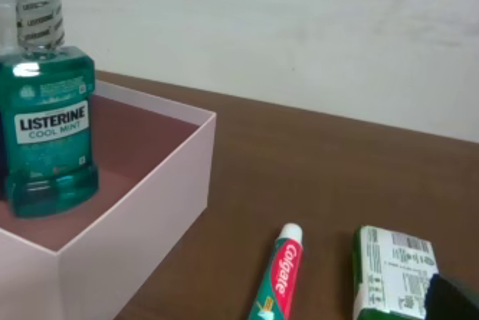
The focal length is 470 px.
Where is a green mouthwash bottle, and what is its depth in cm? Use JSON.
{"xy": [43, 78], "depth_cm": 33.4}
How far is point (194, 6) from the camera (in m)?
0.611
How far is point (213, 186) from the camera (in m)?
0.447
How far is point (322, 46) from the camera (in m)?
0.578
